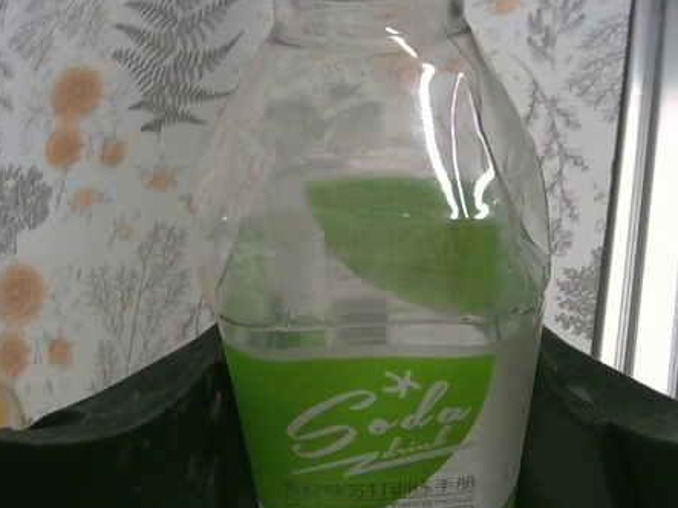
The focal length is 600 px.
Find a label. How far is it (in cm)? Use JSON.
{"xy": [383, 447], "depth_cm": 9.3}
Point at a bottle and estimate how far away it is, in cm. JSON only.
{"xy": [374, 218], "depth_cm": 8.0}
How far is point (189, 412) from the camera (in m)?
0.08
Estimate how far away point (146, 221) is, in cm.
40.4
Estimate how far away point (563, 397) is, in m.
0.09
